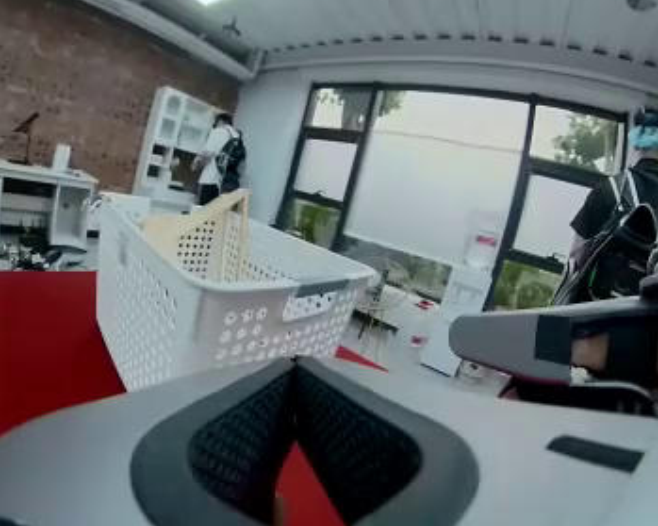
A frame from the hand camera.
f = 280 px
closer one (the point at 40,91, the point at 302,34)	point at 40,91
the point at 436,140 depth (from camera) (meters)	2.81
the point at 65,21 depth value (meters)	1.51
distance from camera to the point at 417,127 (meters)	2.89
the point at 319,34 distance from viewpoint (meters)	2.64
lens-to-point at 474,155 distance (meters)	2.64
